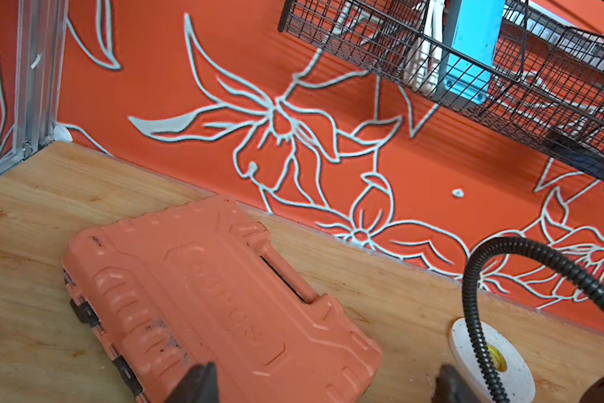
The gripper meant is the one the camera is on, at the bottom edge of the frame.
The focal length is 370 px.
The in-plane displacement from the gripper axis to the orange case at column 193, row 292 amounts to 4.9 in left and 6.0 in down.
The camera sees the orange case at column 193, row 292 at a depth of 13.2 in.
